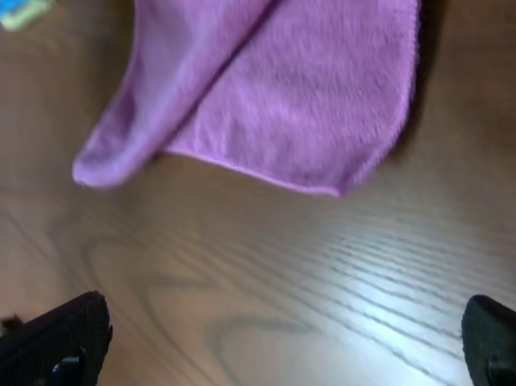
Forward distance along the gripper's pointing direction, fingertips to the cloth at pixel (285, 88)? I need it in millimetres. about 137 millimetres
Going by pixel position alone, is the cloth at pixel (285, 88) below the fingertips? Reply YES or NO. NO
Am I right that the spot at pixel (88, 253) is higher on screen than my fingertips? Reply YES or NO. YES
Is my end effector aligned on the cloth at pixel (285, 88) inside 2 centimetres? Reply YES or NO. NO
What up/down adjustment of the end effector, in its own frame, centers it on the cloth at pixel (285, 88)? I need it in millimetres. 37 millimetres up
